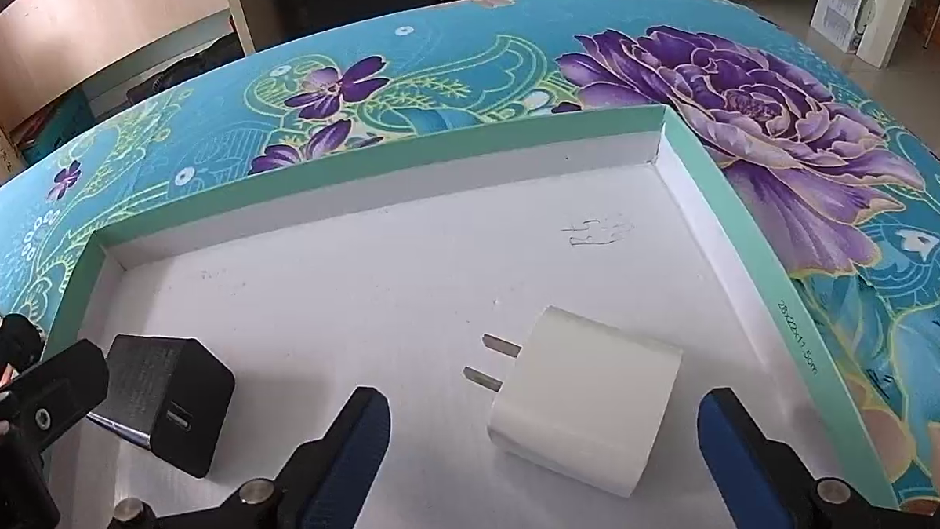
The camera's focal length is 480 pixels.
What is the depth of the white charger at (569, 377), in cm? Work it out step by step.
Real span ≈ 4.2 cm
Edge pixels: (538, 464), (590, 319)
Span in the image = √((590 - 538)² + (464 - 319)²) = 154 px
Depth = focal length · real span / span in the image = 480 · 4.2 / 154 = 13.1 cm
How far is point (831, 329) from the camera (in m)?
0.157
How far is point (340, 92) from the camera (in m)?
0.261
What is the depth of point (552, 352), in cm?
12.8
